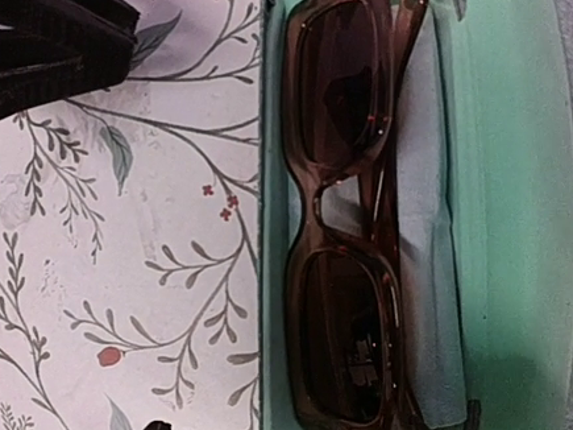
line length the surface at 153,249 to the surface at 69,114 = 0.07m
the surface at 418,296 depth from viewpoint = 0.11m
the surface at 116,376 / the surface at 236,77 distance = 0.12m
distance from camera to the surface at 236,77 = 0.15m
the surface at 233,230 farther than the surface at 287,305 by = 0.02m
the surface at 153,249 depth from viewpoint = 0.15m
